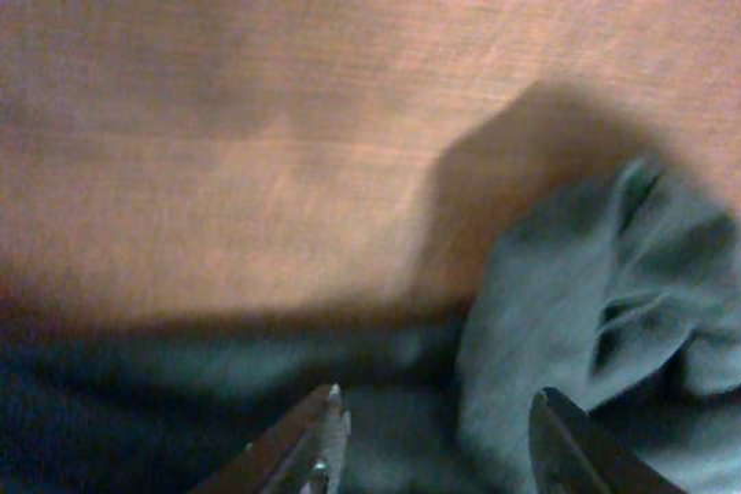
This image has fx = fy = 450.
Determine how far the end effector tips are from the cloth at (623, 314). Report lengths in millimeters.
81mm.

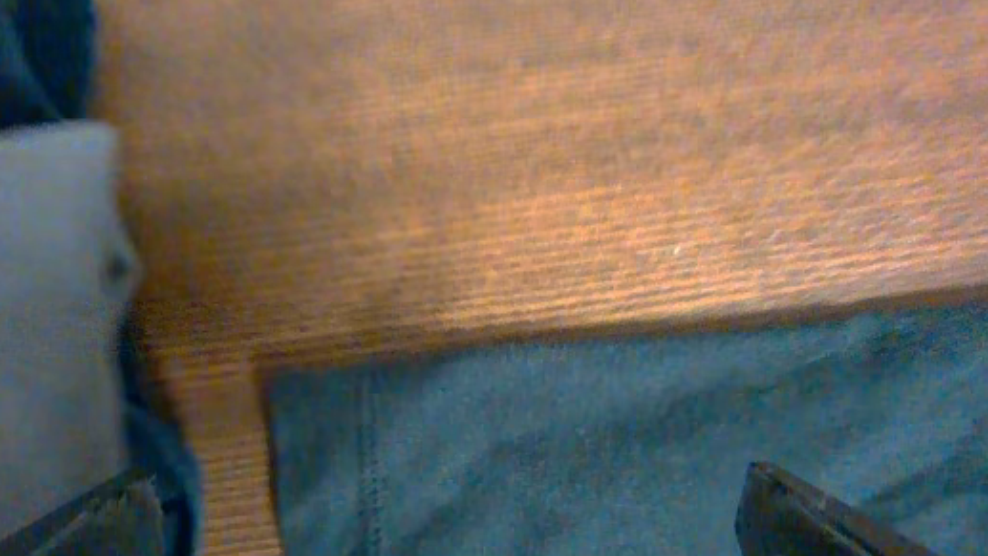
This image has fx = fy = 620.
Determine how far the end effector tips are from the cloth at (511, 476). Report lengths in millimeters.
60mm.

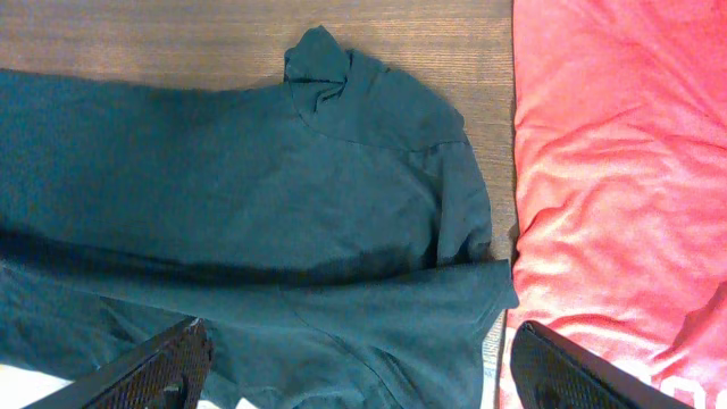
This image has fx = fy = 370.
Determine how far the end effector tips are from the cloth at (270, 210). Report lengths in millimeters.
292mm.

